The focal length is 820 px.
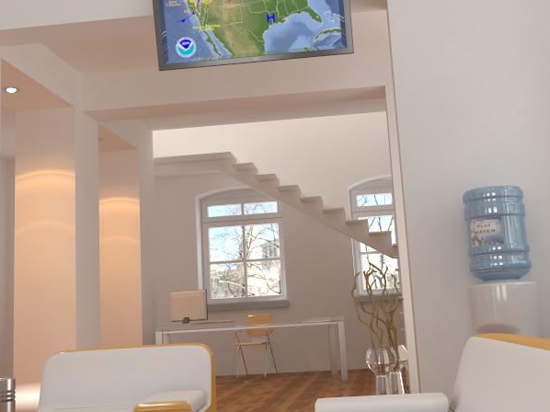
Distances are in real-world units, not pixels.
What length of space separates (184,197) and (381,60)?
16.4 ft

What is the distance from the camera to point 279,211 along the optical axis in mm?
12422

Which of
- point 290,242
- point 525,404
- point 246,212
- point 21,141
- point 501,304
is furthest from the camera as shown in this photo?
point 246,212

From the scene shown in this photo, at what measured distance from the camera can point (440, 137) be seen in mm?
5516

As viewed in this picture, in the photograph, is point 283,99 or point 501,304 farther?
point 283,99

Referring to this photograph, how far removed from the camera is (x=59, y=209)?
8.17 meters

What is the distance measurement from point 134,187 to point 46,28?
450 centimetres

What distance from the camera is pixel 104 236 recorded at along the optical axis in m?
10.4

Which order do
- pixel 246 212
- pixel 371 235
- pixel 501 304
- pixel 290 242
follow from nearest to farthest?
pixel 501 304 → pixel 371 235 → pixel 290 242 → pixel 246 212

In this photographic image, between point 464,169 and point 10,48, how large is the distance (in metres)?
3.92

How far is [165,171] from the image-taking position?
11.7 metres

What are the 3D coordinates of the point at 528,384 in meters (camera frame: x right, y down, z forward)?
(0.66, 0.46, 2.15)

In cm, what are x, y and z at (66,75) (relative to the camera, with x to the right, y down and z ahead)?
(-208, -130, 811)

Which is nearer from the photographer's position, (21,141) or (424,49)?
(424,49)

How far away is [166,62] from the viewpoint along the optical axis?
5.76 metres

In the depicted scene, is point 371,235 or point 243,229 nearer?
point 371,235

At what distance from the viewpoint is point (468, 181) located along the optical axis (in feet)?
17.9

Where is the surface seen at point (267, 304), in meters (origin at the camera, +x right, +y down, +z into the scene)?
(-0.11, 1.42, 11.86)

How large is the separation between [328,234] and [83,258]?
456 cm

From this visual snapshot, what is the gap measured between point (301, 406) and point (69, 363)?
326 centimetres

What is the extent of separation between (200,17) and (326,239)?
6.64 metres

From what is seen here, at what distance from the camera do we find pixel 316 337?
464 inches

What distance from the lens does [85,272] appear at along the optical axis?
8.34 meters
